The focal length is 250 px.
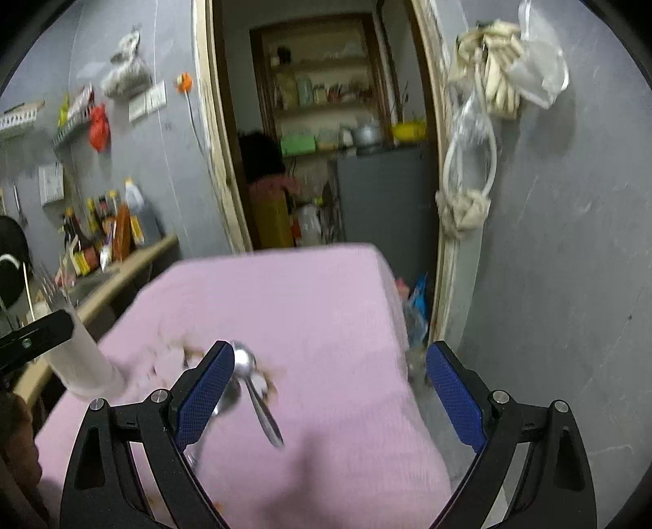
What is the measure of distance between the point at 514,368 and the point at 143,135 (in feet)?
4.62

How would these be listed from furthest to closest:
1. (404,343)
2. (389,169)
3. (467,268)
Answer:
(389,169)
(467,268)
(404,343)

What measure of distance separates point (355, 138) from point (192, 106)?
0.92 metres

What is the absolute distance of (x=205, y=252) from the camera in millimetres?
797

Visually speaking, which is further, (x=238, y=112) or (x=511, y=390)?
(x=238, y=112)

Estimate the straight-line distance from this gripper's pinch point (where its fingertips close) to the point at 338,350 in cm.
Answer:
13.5

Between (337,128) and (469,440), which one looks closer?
(469,440)

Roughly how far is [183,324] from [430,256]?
1.20 meters

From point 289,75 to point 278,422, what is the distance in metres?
2.12

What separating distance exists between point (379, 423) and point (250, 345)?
171mm

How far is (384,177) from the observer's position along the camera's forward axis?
1018mm

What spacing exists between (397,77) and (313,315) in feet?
5.74

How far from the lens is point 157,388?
0.712ft

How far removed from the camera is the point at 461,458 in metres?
0.60

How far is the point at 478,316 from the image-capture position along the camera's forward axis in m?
0.81

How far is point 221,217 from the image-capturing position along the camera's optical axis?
2.431ft

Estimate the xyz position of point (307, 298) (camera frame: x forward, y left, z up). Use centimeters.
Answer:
(34.5, 2.8, -3.3)

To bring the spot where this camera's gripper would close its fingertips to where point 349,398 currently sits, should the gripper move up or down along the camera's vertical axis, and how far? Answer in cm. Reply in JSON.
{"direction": "down", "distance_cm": 7.3}

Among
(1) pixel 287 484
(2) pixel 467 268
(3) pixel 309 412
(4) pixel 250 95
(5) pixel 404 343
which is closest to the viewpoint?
(1) pixel 287 484

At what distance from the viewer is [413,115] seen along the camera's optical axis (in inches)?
47.06

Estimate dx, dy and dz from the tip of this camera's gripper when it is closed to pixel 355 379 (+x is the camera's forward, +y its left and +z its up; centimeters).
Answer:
(9.1, -2.5, -6.2)

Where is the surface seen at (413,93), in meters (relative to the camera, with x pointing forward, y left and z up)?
(1.102, -0.491, 1.039)

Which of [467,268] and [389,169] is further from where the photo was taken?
[389,169]

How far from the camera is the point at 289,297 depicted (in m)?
0.35

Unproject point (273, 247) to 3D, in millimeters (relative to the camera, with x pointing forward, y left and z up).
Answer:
(1668, 368, 181)

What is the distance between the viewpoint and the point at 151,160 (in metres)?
0.62

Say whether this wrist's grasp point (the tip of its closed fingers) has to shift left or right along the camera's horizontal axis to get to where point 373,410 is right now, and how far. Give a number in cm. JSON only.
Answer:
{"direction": "right", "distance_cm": 3.7}
